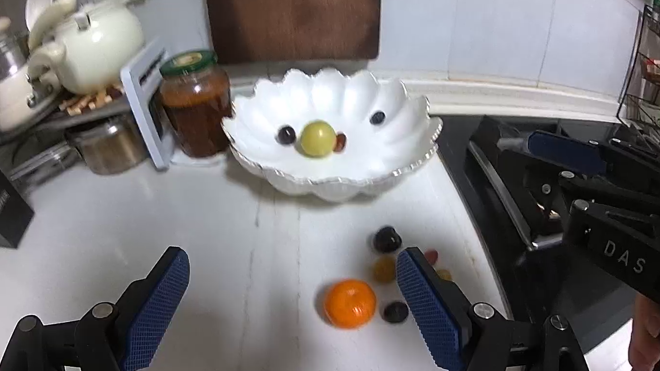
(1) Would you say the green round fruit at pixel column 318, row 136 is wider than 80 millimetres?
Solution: nope
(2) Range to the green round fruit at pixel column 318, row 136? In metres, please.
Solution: 0.382 metres
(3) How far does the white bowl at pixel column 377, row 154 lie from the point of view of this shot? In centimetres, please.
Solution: 40.2 centimetres
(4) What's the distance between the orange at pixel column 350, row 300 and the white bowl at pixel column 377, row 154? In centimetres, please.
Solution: 23.3 centimetres
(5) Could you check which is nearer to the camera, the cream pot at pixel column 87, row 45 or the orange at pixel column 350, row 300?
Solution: the orange
